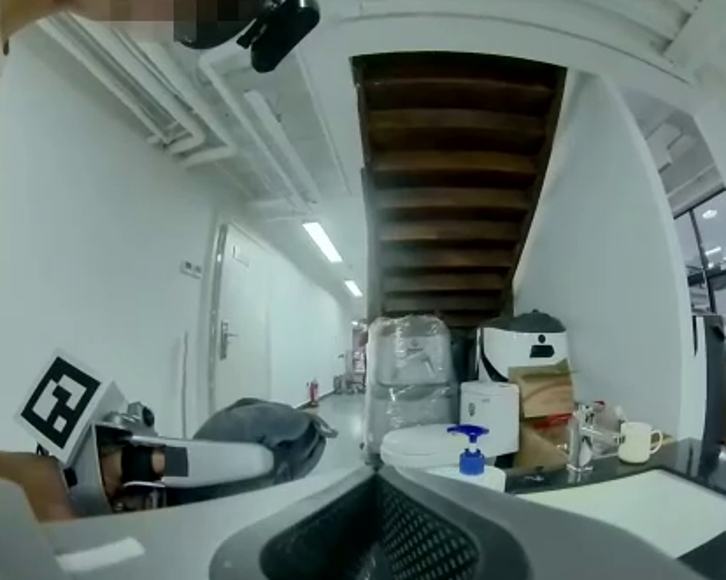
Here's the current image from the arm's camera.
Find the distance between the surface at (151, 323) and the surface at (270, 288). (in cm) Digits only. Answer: 159
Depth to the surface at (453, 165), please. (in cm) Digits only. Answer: 167
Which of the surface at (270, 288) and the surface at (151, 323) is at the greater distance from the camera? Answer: surface at (270, 288)
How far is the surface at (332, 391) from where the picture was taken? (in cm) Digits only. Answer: 419
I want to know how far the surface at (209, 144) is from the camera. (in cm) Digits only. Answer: 172
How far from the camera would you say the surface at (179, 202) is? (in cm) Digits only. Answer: 176
